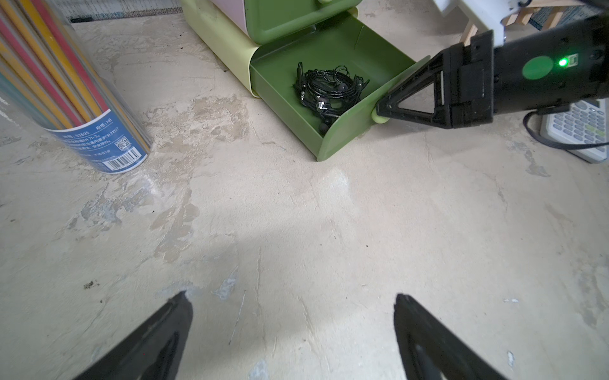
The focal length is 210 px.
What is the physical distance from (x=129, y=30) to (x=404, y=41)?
0.49m

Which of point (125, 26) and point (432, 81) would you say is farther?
point (125, 26)

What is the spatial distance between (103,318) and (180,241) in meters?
0.08

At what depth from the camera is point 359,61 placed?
1.148 feet

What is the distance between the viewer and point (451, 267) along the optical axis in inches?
8.72

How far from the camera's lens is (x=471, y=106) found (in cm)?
17.8

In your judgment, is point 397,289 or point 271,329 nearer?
point 271,329

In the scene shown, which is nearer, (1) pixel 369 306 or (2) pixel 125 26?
(1) pixel 369 306

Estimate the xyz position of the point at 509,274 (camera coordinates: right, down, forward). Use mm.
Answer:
(226, 89, 223)

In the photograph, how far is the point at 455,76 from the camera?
0.592ft

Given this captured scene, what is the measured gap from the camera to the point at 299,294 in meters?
0.20

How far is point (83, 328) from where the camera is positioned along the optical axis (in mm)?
175

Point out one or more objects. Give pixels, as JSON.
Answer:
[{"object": "calculator", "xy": [579, 128]}]

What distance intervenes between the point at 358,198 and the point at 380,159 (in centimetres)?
6.4

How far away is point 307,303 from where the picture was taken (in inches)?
7.73

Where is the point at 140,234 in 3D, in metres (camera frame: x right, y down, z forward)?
(-0.154, 0.047, 0.212)

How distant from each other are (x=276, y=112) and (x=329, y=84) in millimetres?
92

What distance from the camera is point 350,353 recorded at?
0.594ft
